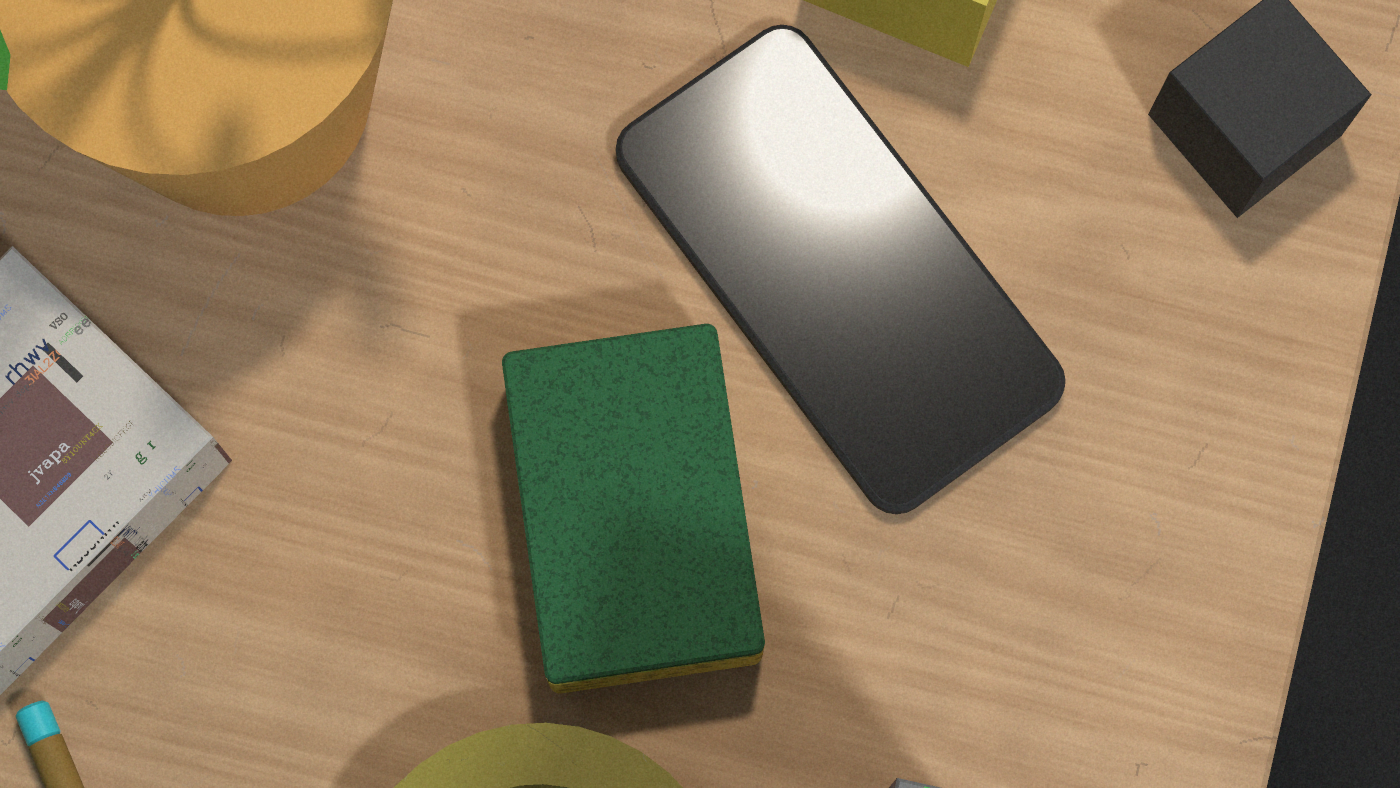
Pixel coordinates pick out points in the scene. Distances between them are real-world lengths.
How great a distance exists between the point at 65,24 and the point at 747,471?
0.24m

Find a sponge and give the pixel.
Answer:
(633, 508)

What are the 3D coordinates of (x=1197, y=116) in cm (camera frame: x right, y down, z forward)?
(14.8, -8.2, 87.8)

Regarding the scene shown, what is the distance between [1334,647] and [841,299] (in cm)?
87.2

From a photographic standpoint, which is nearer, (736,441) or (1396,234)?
(736,441)

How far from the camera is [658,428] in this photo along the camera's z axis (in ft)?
2.83

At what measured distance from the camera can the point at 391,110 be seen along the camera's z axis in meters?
0.92

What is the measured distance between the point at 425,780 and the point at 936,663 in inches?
6.11

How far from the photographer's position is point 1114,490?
891 millimetres

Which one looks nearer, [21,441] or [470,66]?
[21,441]

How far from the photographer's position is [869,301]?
89.4 centimetres

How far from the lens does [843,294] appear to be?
894 mm

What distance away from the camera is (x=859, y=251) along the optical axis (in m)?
0.90

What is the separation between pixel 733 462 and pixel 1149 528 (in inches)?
5.12

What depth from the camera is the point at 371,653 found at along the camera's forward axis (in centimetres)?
88.0

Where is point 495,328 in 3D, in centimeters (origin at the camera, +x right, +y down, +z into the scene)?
(-6.2, -2.0, 90.0)

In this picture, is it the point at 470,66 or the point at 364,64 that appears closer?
the point at 364,64

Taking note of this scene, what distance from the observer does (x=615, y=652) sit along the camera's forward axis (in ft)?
2.78
